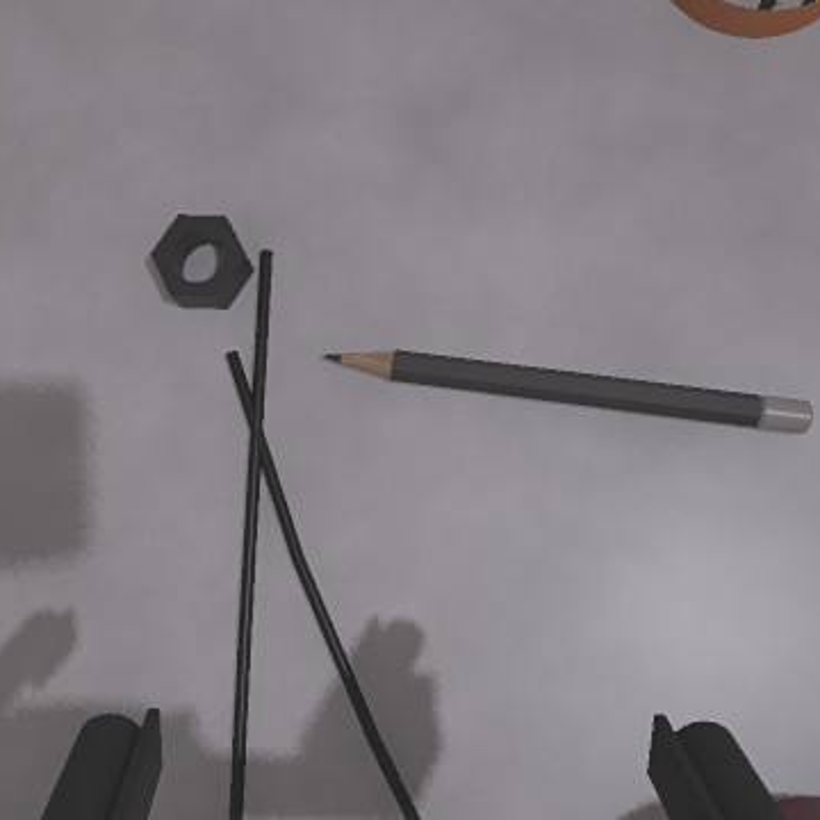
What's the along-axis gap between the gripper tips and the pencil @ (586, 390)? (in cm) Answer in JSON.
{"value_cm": 14.3}
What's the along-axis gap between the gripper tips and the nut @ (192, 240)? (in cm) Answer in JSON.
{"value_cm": 17.9}
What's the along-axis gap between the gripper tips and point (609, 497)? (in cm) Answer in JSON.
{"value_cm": 13.7}
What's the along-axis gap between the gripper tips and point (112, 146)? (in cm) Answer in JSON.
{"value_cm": 20.4}
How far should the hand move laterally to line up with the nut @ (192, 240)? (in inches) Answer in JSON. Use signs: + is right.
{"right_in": -2.2}
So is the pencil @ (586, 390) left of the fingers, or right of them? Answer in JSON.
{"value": "right"}
